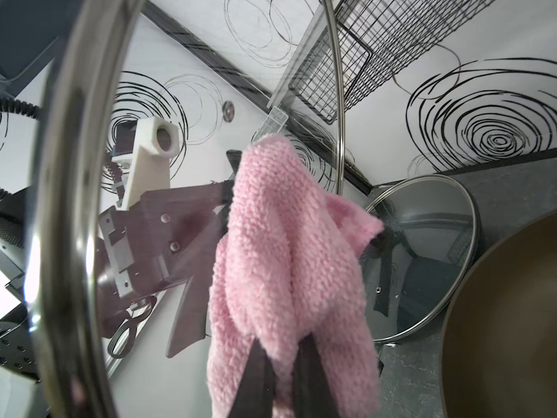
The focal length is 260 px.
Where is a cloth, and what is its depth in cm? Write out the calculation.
Pixel: (281, 245)
Edges: (213, 281), (363, 285)
Size in pixels = sqrt((363 - 213)**2 + (285 - 281)**2) = 150 px
Actual size ~ 5.3 cm
Distance from the camera = focal length * actual size / size in pixels = 260 * 5.3 / 150 = 9.2 cm
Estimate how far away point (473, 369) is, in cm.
29.9
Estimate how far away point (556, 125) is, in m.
0.416
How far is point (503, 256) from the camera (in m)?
0.311
